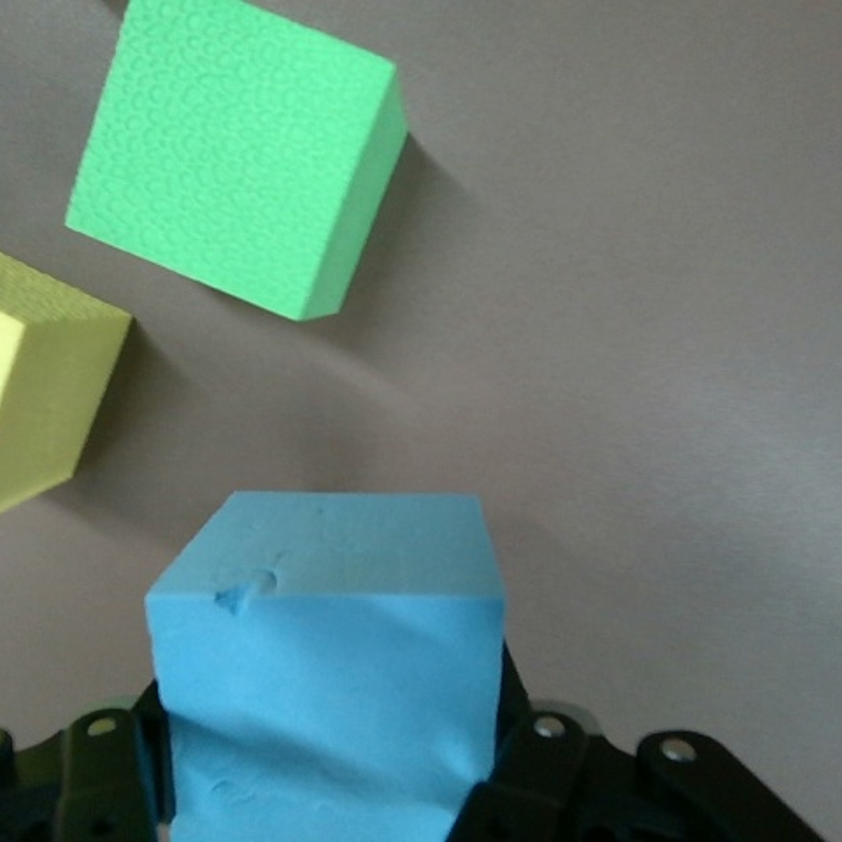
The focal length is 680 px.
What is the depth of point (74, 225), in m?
0.158
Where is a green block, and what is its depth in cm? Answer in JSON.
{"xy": [248, 139], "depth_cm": 15.2}
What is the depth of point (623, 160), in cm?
20.3
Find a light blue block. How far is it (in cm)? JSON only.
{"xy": [325, 627], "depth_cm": 11.1}
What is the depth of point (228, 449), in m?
0.229
